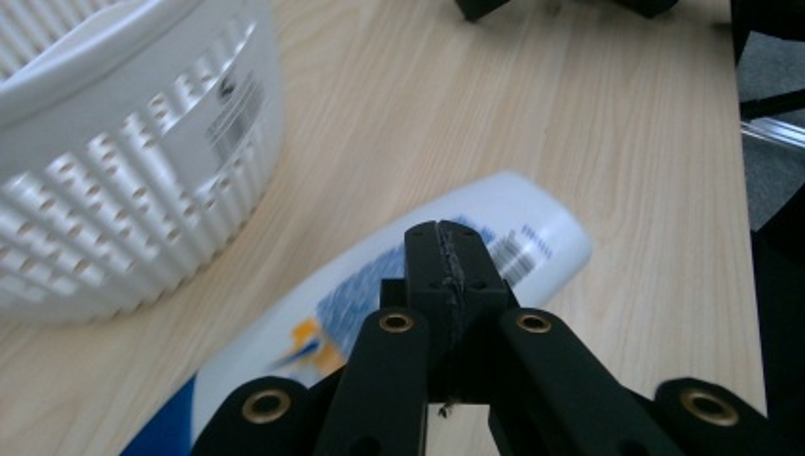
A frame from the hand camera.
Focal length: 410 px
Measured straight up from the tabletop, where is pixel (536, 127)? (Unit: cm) 0.0 centimeters.
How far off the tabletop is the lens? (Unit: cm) 15.7 centimeters.
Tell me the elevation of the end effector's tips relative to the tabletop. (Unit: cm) 5.7 centimeters.
